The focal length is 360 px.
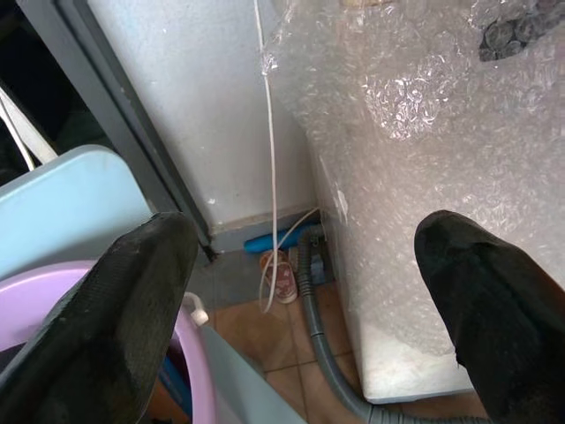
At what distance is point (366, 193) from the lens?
0.247m

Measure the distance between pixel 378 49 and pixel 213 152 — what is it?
743 mm

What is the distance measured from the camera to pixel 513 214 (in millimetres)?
227

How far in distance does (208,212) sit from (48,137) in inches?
17.57

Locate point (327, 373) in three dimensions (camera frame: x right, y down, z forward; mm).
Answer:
(100, 377, 821)

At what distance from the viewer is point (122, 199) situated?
0.429 metres

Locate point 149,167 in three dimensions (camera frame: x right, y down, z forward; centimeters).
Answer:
(-31.0, -9.6, 82.6)

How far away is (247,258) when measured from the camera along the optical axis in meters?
1.056

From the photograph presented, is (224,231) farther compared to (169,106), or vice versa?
(224,231)

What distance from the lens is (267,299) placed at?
3.170 feet

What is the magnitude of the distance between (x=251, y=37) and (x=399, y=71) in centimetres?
61.2

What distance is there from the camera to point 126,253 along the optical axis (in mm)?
71

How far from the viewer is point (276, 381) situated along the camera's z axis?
2.797 ft

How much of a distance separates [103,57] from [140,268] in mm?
731

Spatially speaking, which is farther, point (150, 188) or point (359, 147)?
point (150, 188)

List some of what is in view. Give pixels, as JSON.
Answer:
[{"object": "white cable", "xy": [273, 178]}]

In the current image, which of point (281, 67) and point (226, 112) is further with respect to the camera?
point (226, 112)

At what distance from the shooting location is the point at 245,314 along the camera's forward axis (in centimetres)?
95.5
